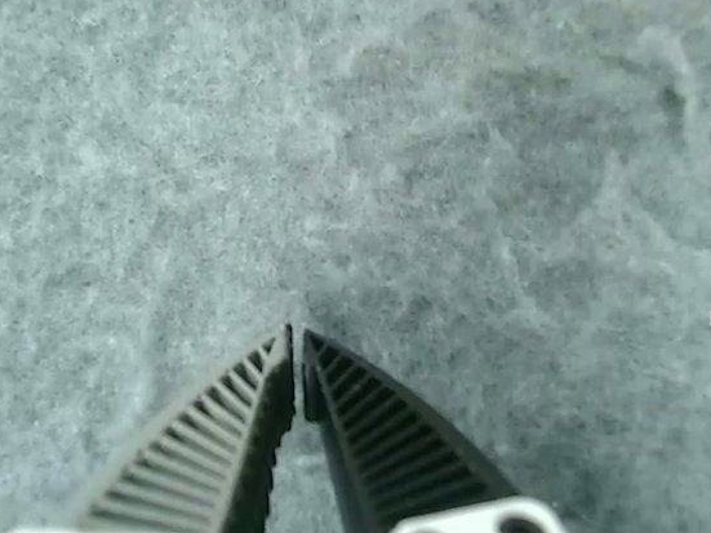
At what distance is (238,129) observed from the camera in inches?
6.18

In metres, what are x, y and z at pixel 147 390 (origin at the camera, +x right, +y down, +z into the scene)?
(-0.051, 0.031, 0.144)

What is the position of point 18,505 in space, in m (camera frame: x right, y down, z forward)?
(-0.081, 0.058, 0.139)

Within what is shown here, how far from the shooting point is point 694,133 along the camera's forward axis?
0.146m

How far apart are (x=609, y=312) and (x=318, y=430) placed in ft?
0.246

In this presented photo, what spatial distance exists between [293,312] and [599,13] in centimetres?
11.2

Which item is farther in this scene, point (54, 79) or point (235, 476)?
point (54, 79)

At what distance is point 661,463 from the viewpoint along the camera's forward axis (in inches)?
5.16

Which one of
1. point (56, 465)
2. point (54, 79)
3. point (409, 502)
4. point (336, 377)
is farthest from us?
point (54, 79)

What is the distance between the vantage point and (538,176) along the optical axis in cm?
14.8

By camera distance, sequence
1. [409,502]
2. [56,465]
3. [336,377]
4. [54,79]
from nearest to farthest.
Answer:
[409,502], [336,377], [56,465], [54,79]

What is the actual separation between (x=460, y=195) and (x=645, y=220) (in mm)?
45

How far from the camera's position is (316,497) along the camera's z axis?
134 mm

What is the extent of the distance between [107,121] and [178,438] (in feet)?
0.335

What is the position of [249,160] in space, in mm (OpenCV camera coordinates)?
(-28, -28, 155)

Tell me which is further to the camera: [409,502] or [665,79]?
[665,79]

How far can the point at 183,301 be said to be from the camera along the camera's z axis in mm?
148

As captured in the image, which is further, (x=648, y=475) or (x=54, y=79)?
(x=54, y=79)

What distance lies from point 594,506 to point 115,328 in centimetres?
12.2

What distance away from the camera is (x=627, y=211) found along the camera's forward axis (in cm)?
14.4

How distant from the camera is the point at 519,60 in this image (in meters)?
0.155

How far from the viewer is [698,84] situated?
0.149 meters

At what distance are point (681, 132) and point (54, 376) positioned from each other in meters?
0.169
